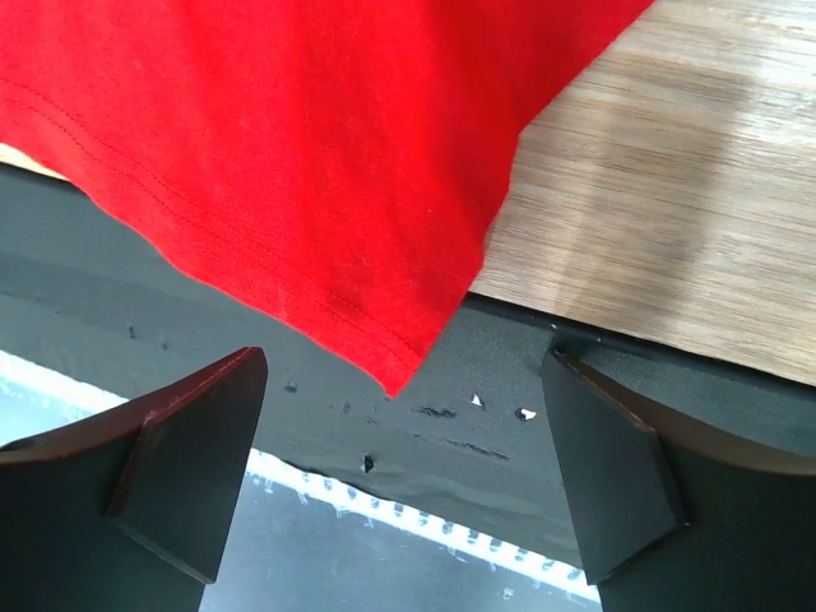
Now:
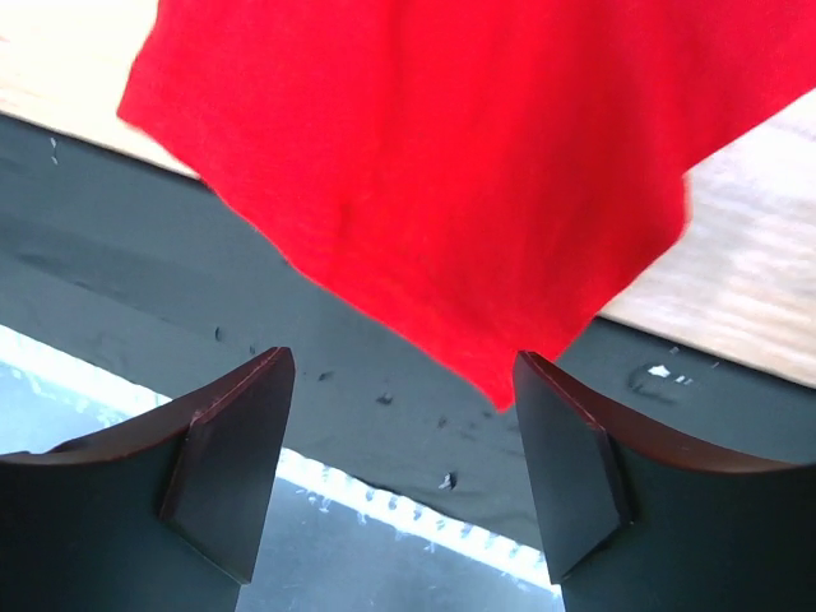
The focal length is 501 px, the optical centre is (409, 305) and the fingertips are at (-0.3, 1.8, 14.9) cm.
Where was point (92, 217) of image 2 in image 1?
out of view
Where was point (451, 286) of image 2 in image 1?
[318, 274]
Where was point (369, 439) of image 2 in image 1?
[287, 425]
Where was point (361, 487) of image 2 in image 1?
[295, 470]
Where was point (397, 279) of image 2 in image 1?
[268, 272]
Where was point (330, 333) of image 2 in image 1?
[226, 326]
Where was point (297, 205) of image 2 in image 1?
[159, 205]
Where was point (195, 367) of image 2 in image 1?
[123, 364]
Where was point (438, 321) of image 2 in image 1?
[315, 310]
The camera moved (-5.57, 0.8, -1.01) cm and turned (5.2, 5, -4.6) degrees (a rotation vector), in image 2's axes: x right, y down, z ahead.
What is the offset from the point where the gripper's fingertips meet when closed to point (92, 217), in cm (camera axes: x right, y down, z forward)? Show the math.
In image 1: out of view, so can't triangulate
Depth ≈ 19.7 cm
Right of the camera = (x - centre x) · depth / focal length = (92 - 409) · 19.7 / 501 = -12.5 cm
Down from the camera = (y - centre y) · depth / focal length = (217 - 305) · 19.7 / 501 = -3.5 cm
Offset = (right, down, depth) - fingertips = (-12.5, -3.5, 19.7) - (-0.3, 1.8, 14.9) = (-12.2, -5.3, 4.8) cm
Is that point where the fingertips would close? no
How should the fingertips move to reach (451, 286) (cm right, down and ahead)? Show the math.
In image 1: (318, 274)
Lens distortion: small
Corrected for the turn = (318, 274) rotated by (-5.2, -5, 4.6) degrees = (273, 310)
Shift in x = 273 - 451 = -178 px
Pixels from centre = 273 - 409 = -136 px
Depth = (focal length · move right - pixels from centre · move ahead) / shift = (501 · (-5.57) - (-136) · (-1.01)) / (-178) = (-2790.57 - 137.36) / (-178) = -2927.93 / (-178) = 16.4 cm
Right of the camera = (x - centre x) · depth / focal length = (451 - 409) · 16.4 / 501 = 1.4 cm
Down from the camera = (y - centre y) · depth / focal length = (286 - 305) · 16.4 / 501 = -0.6 cm
Offset = (right, down, depth) - fingertips = (1.4, -0.6, 16.4) - (-0.3, 1.8, 14.9) = (1.7, -2.4, 1.5) cm
Is that point where the fingertips would close? no
